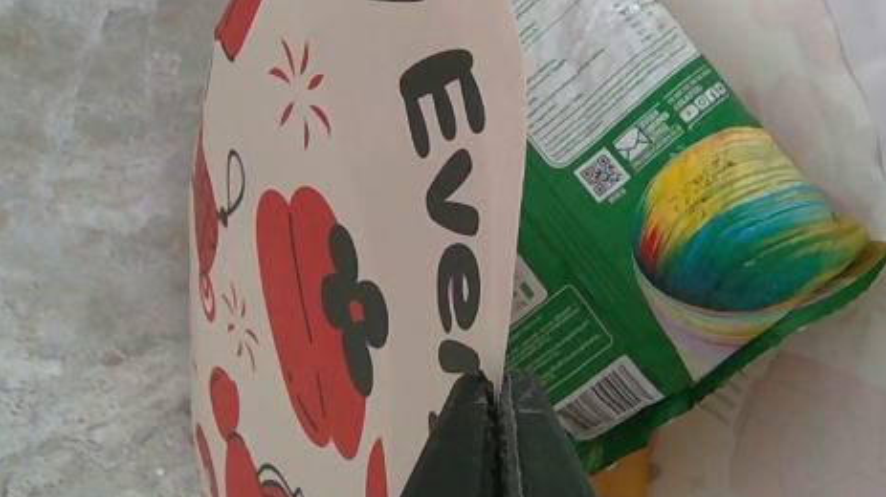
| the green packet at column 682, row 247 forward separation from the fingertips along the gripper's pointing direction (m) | 0.104 |
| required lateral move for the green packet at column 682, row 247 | right |
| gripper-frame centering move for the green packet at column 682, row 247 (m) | right: 0.053 and down: 0.046 |
